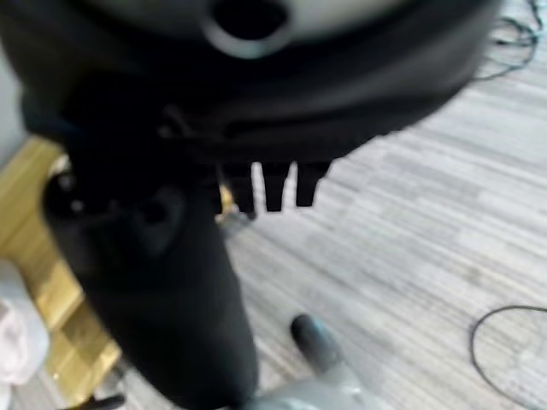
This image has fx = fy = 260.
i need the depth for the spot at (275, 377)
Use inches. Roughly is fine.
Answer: About 20 inches
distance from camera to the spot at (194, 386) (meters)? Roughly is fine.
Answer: About 0.10 meters
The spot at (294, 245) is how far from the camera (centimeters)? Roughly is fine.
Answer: About 60 centimeters
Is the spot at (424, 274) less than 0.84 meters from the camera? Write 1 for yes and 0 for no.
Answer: 1
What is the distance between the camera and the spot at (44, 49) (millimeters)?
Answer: About 40 millimeters
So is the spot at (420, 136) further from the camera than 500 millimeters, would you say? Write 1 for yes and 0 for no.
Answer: 1
